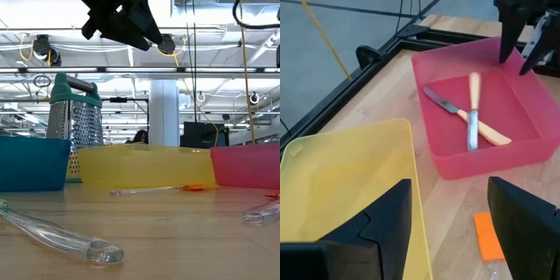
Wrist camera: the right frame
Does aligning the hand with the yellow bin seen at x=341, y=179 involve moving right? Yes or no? No
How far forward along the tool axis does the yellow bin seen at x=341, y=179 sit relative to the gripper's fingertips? Around 256 mm
